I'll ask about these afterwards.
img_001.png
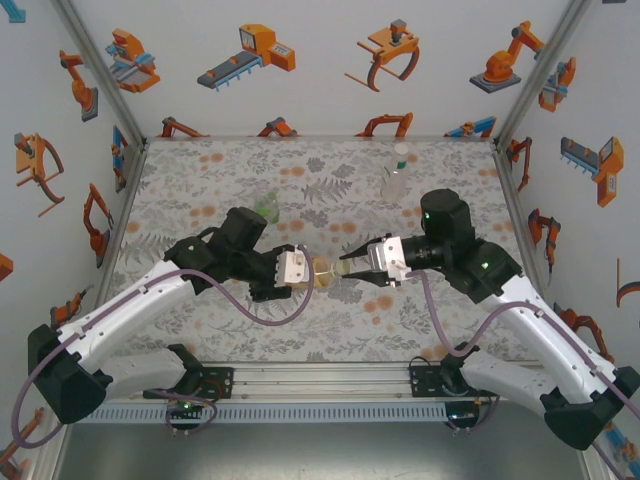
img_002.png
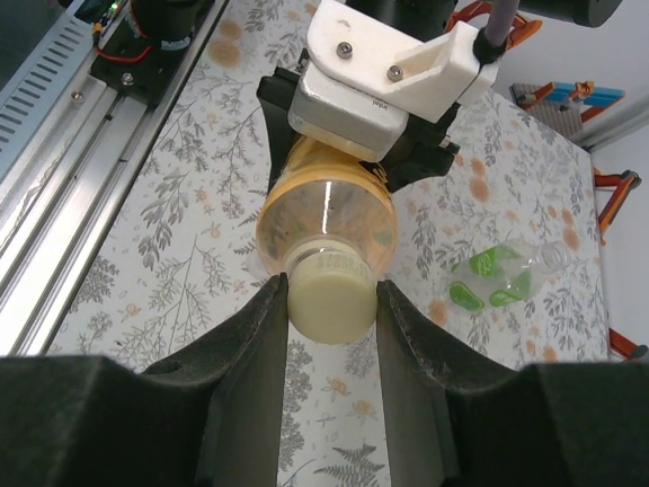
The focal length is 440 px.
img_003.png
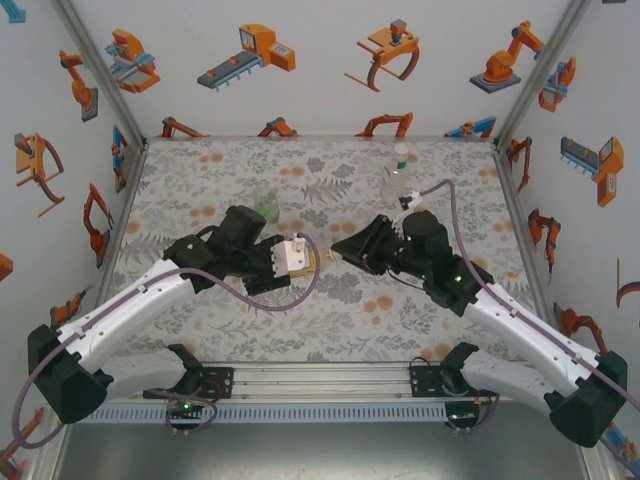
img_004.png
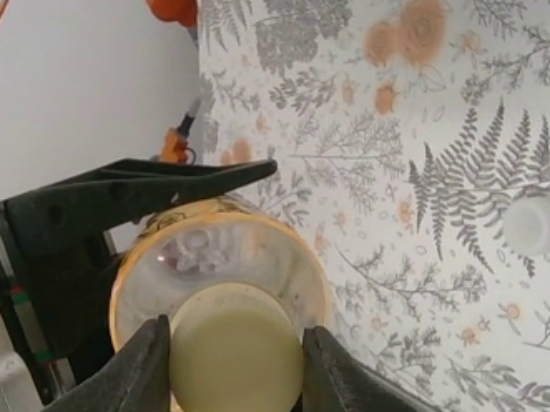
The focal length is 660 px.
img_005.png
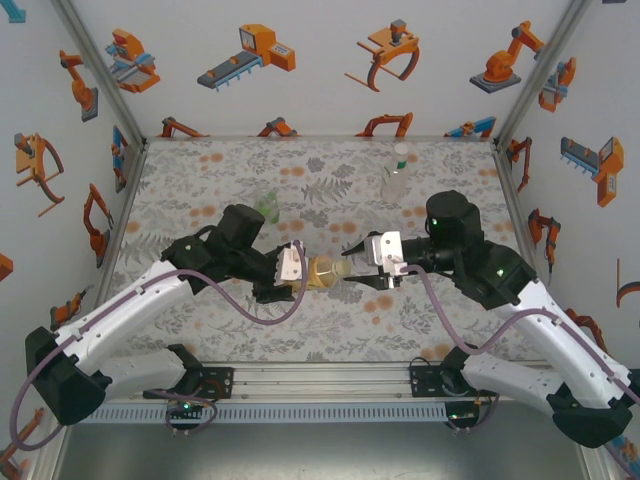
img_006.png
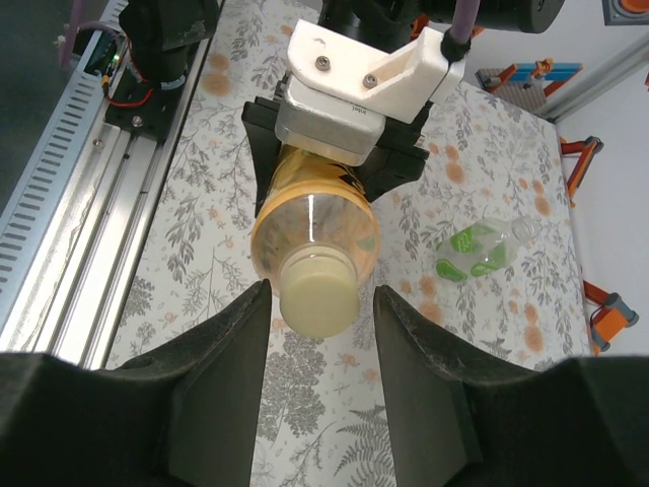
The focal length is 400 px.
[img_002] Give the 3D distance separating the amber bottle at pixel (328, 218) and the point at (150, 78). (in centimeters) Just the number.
38.6
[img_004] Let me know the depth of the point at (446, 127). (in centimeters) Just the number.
42.1
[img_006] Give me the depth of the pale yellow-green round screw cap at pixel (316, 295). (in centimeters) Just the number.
14.6
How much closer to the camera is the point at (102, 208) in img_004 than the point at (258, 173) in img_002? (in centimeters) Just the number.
25.5
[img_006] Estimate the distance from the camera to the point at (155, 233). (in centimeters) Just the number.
44.6
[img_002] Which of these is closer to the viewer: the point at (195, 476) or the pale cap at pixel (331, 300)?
point at (195, 476)
